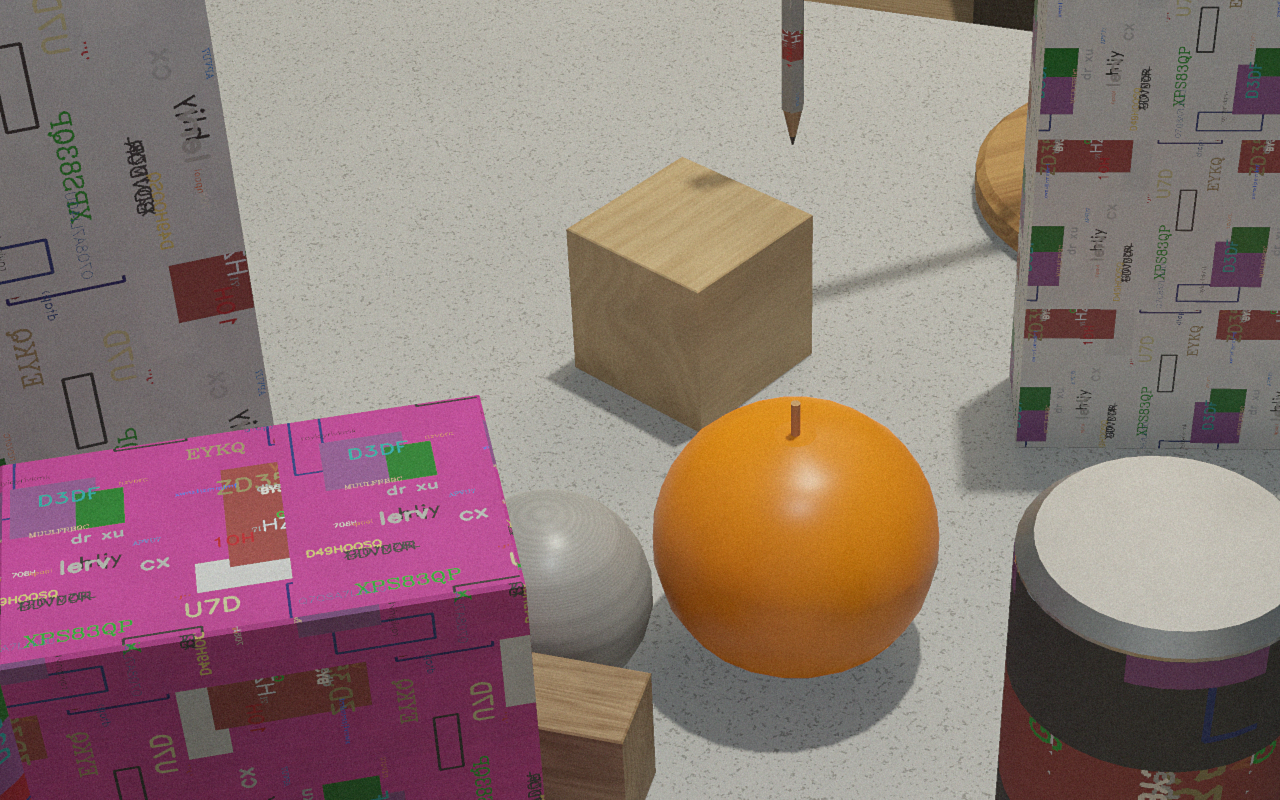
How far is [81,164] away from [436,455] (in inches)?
6.39

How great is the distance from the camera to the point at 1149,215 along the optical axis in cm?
69.8

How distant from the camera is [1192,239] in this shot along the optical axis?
702mm

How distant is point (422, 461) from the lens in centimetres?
51.8

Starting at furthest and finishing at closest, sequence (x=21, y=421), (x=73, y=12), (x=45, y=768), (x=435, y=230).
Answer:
(x=435, y=230) > (x=21, y=421) > (x=73, y=12) > (x=45, y=768)

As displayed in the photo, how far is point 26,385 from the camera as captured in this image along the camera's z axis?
66.0 centimetres

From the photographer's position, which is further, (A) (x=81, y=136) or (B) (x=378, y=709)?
(A) (x=81, y=136)

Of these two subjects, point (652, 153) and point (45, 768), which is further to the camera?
point (652, 153)

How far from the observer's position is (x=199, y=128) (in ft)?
2.071

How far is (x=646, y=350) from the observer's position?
0.763 meters

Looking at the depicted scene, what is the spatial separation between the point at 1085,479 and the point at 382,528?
160 millimetres

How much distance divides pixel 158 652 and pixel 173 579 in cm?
1.8

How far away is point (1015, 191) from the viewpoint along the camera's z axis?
84.1 centimetres

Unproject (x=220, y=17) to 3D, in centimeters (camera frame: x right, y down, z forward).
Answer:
(-16.9, -15.4, 98.9)

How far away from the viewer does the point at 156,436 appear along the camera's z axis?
2.239 ft

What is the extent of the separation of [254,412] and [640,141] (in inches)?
10.20

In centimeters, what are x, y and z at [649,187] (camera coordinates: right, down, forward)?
(0.3, -6.7, 77.7)
